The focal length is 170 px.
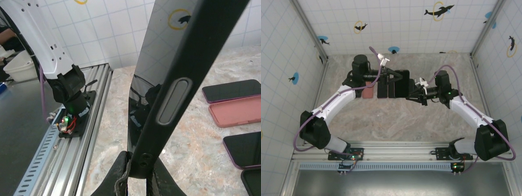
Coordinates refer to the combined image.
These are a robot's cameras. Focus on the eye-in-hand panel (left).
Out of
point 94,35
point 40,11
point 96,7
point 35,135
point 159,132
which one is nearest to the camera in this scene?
point 159,132

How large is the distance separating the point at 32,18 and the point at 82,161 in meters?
0.323

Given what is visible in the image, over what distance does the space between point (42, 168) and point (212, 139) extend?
39.0 centimetres

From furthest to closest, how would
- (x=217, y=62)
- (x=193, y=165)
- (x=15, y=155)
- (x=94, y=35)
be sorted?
(x=94, y=35)
(x=217, y=62)
(x=15, y=155)
(x=193, y=165)

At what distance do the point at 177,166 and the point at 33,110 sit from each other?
1.724 feet

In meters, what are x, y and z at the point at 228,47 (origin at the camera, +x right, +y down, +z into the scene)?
(0.414, -0.212, 0.711)

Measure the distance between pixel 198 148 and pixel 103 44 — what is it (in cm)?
56.1

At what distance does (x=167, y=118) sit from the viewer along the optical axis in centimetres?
5.9

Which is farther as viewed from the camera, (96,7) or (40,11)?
(96,7)

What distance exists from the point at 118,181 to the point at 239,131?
1.255 ft

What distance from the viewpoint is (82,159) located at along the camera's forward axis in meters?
0.399

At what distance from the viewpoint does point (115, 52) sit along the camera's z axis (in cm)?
74.6

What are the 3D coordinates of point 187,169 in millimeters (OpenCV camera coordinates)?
(108, 136, 321)

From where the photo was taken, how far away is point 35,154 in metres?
0.442

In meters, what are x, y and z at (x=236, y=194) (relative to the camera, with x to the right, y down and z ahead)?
(0.171, 0.156, 0.272)

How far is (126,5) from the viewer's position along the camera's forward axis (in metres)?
0.632

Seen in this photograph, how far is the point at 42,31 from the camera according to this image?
1.230ft

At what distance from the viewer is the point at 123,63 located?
2.551 ft

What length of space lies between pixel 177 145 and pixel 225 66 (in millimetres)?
360

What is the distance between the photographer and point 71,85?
0.447 meters

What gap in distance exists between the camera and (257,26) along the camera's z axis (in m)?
0.657

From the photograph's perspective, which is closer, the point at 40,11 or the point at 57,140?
the point at 40,11
